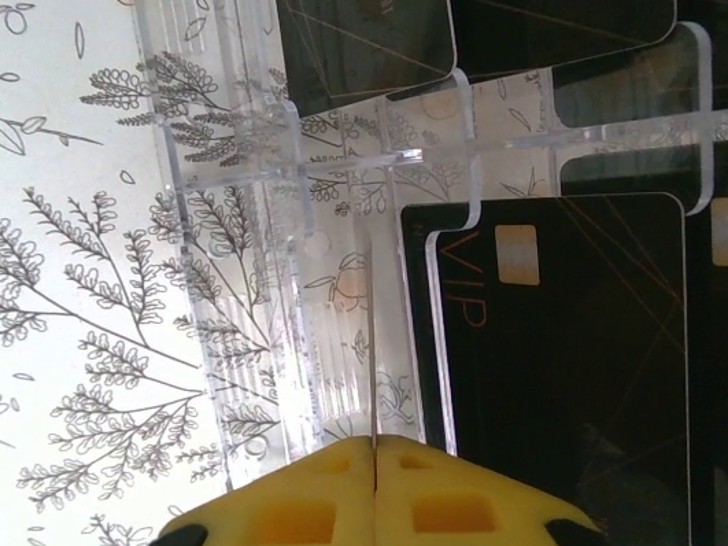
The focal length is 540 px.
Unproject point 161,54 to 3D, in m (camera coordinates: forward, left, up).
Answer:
(0.139, 0.054, 0.058)

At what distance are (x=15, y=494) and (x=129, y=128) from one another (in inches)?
4.15

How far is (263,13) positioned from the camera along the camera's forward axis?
0.144 m

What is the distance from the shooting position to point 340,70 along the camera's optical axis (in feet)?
0.350

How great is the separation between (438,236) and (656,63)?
48 mm

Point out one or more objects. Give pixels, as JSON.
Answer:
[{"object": "edge-on card", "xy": [372, 388]}, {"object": "clear acrylic rack", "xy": [266, 148]}]

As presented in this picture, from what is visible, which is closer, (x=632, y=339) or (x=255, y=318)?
(x=632, y=339)

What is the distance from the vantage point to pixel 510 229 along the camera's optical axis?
97 millimetres

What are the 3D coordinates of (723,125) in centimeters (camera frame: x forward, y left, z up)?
(7.9, -5.4, 2.2)

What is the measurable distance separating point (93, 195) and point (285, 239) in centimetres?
5.2

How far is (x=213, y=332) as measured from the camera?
0.507 ft

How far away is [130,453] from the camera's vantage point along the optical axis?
0.154 m

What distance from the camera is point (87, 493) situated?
153 mm

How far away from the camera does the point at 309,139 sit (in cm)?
15.2

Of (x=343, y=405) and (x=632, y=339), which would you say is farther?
(x=343, y=405)

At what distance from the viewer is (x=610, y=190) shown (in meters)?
0.089

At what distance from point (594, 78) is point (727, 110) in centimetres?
2.0
